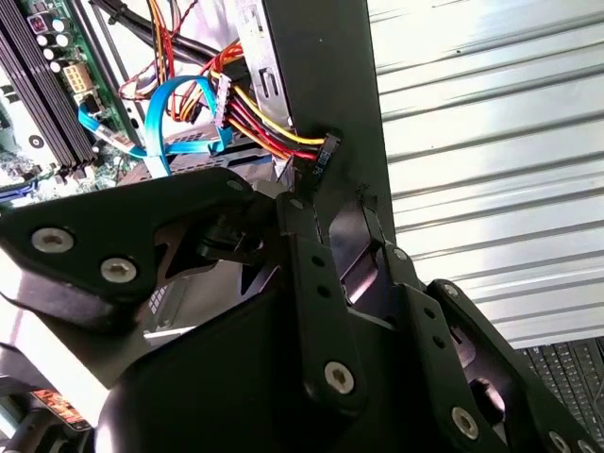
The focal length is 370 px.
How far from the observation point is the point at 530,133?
331 mm

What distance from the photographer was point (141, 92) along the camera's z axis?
29.2cm

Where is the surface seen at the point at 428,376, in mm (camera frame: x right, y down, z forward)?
(26, 31, 75)

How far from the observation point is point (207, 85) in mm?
193

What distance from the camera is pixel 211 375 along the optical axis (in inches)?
2.46

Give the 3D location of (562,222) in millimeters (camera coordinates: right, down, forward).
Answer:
(268, -2, 378)

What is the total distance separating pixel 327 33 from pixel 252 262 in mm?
89

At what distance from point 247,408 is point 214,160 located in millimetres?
197

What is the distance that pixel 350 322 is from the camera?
80 millimetres

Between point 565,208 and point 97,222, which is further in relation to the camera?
point 565,208

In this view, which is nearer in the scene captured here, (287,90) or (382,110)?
(287,90)

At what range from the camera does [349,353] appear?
2.81 inches

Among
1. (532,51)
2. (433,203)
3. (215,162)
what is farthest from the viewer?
(433,203)

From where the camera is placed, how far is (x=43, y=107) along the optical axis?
296mm

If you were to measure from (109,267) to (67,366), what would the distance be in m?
0.017

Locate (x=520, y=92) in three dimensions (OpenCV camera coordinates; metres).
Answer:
(0.186, -0.111, 0.312)

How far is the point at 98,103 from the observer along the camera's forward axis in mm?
297

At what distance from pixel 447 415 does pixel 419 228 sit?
1.083ft

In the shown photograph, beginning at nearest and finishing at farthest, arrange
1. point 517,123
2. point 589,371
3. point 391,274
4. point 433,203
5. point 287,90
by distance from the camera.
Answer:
point 391,274, point 287,90, point 517,123, point 433,203, point 589,371

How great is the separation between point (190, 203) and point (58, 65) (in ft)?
0.864

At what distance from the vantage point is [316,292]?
3.25 inches

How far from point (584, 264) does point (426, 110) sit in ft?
0.864

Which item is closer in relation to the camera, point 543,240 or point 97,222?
point 97,222
